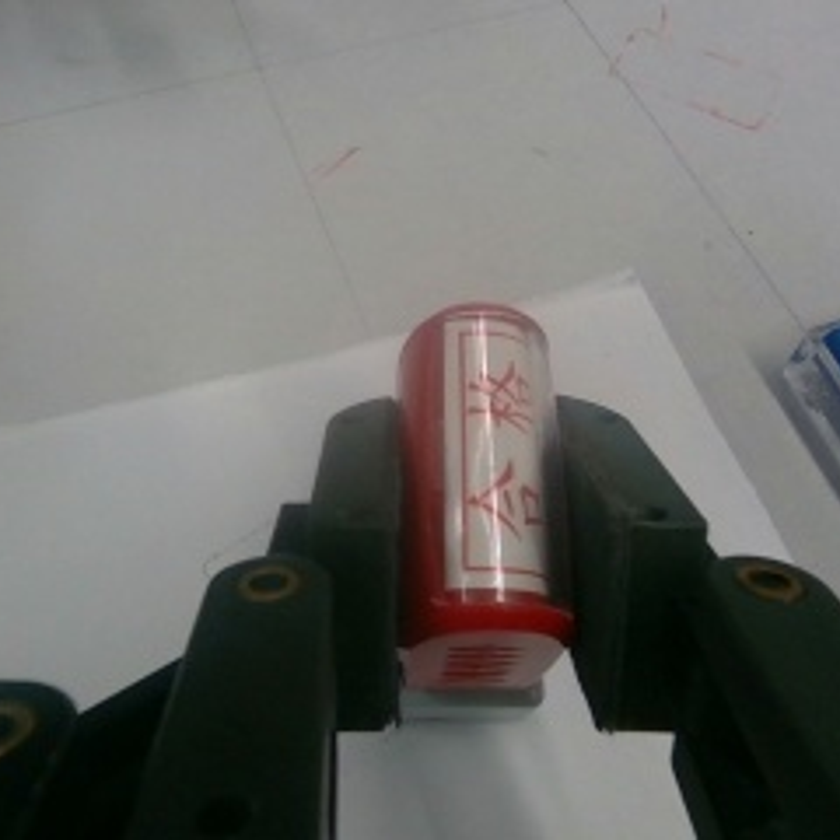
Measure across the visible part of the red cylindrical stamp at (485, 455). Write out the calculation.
True size ≈ 5.0 cm
Opposite edges: (483, 305), (489, 687)
Size in the image = √((489 − 483)² + (687 − 305)²) = 382 px
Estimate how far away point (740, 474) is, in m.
0.149
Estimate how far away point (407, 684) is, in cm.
9.5
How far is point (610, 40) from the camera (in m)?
0.212
